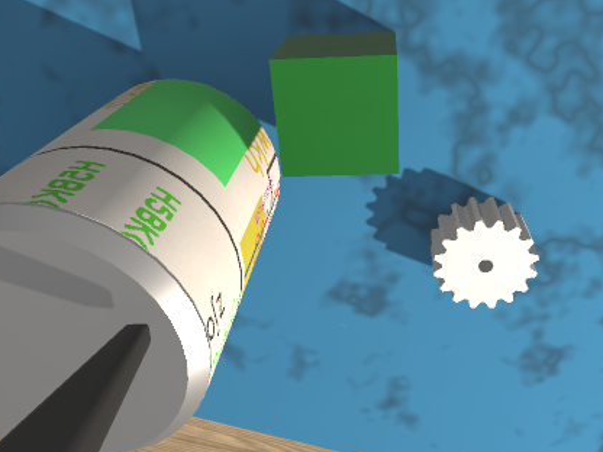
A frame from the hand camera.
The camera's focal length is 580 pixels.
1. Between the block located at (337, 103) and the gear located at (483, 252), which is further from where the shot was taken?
Between the block located at (337, 103) and the gear located at (483, 252), the one that lies farther from the camera is the gear.
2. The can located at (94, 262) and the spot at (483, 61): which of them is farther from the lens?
Between the can located at (94, 262) and the spot at (483, 61), the greater distance from the camera belongs to the spot at (483, 61).
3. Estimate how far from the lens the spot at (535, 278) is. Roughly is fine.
The distance from the camera to the spot at (535, 278) comes out to 24 cm.
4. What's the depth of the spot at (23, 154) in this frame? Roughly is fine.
From the lens, the spot at (23, 154) is about 24 cm away.
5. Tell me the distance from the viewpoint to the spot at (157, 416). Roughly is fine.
The spot at (157, 416) has a depth from the camera of 15 cm.
